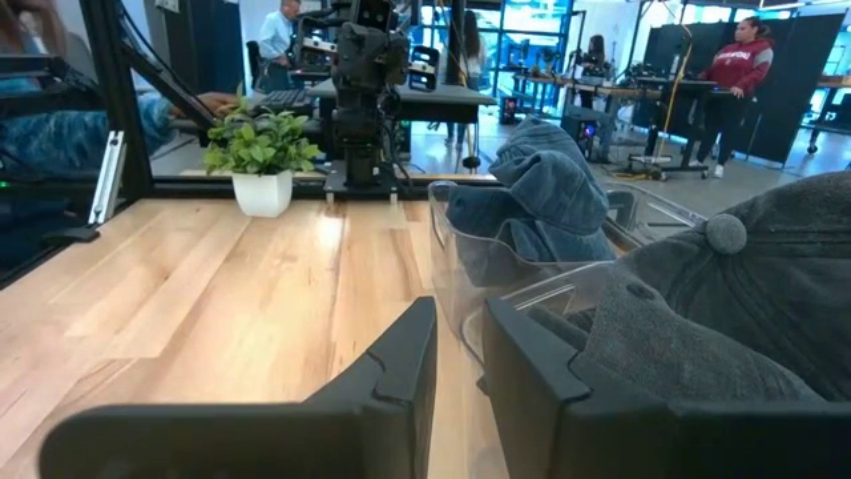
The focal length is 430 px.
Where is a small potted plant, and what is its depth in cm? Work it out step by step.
Pixel: (261, 151)
Opposite edges: (234, 191), (283, 112)
Apparent size = sqrt((283 - 234)**2 + (191 - 112)**2) = 93 px
Physical size ~ 13.2 cm
Distance = focal length * physical size / apparent size = 430 * 13.2 / 93 = 61.0 cm
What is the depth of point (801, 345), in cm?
16.4
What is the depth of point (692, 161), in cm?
389.5
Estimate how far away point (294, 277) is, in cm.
48.0
